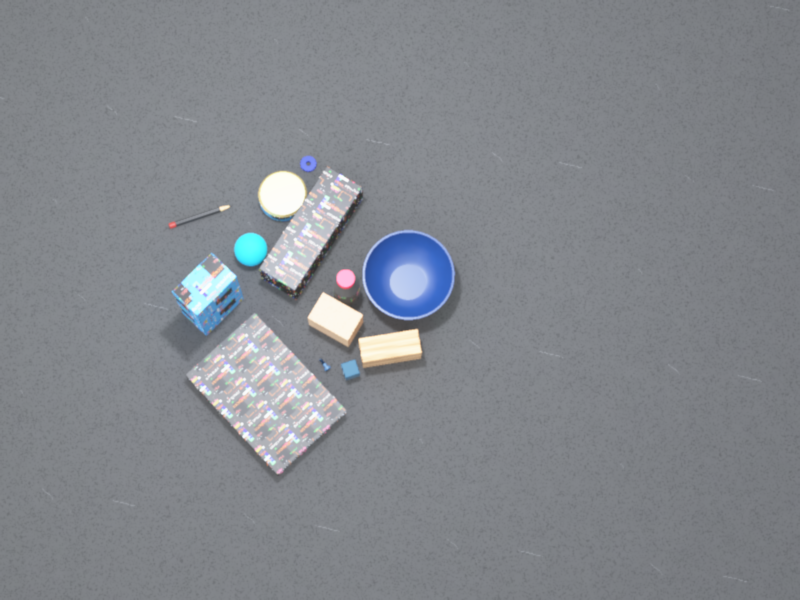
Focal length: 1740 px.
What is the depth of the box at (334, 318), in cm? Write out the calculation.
Actual size: about 8.3 cm
Opposite edges: (314, 307), (356, 331)
Size in pixels = sqrt((356 - 314)^2 + (331 - 307)^2) = 48 px
Distance = focal length * actual size / size in pixels = 1740 * 8.3 / 48 = 300.9 cm
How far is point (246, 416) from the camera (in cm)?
296.7
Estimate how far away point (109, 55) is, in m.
3.142
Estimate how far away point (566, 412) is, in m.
3.001
